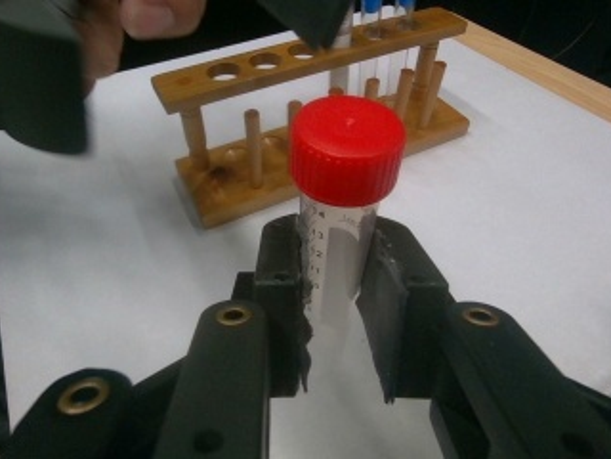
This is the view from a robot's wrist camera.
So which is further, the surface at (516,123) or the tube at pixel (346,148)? surface at (516,123)
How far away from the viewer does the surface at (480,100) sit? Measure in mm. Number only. 405
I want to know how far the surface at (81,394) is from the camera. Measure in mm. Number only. 54
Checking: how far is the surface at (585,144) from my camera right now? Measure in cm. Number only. 36.0
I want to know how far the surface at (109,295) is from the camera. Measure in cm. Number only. 25.3
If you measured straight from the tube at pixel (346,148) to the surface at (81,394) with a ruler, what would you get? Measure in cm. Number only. 4.9
